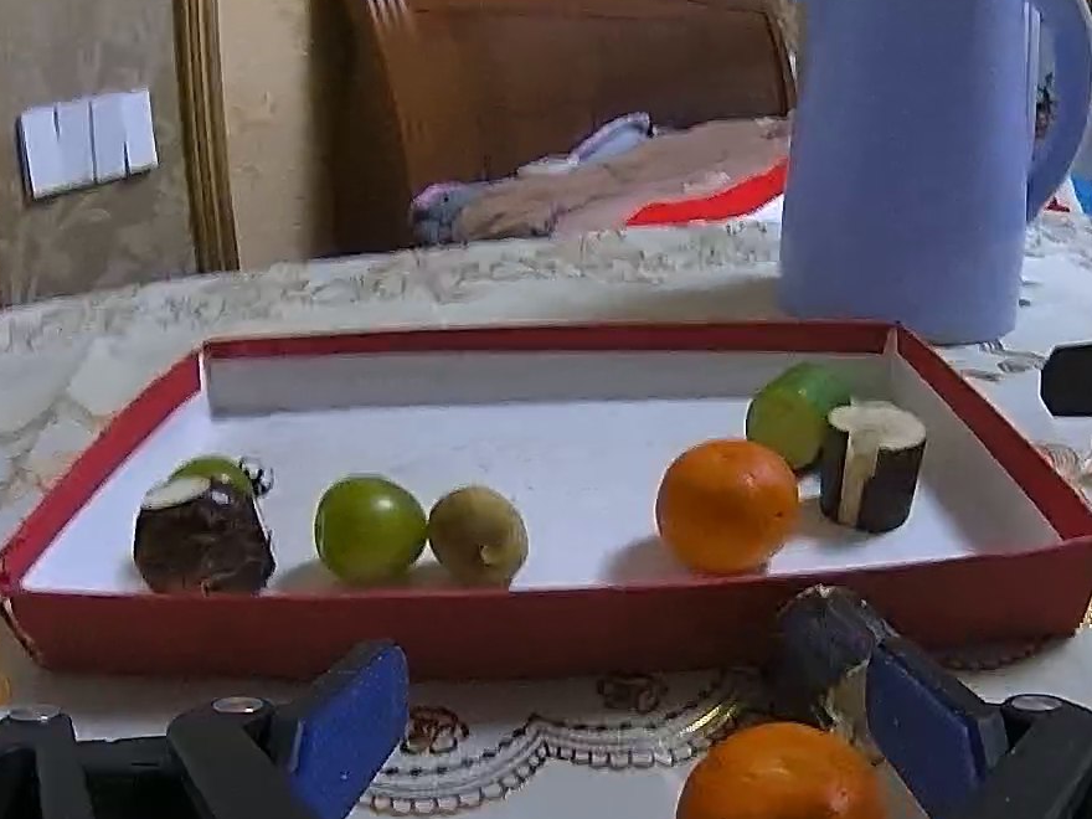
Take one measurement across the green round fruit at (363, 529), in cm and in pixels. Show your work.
Real span ≈ 3.3 cm
Endpoints: (315, 529), (426, 529)
Span in the image = 426 - 315 = 111 px
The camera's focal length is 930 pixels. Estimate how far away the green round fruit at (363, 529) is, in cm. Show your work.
Depth = focal length · real span / span in the image = 930 · 3.3 / 111 = 27.6 cm
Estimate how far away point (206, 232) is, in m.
1.023
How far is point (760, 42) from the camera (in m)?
2.470
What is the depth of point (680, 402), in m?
0.404
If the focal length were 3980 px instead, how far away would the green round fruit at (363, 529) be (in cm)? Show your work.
Depth = focal length · real span / span in the image = 3980 · 3.3 / 111 = 118.3 cm
